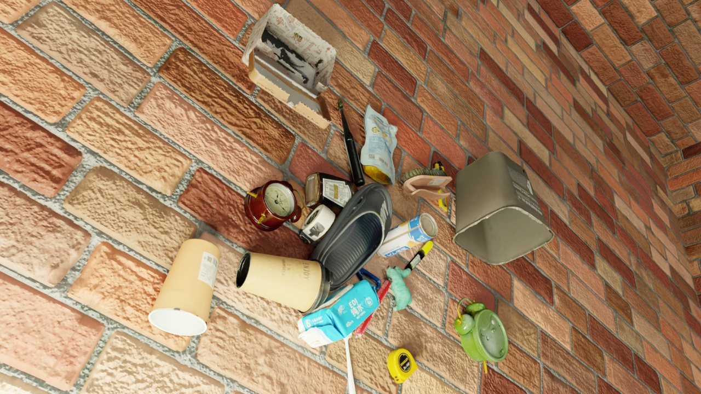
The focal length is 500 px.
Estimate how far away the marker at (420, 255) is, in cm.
113.2
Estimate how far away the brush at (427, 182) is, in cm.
121.8
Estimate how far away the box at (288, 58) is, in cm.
101.0
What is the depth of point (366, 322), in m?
0.959
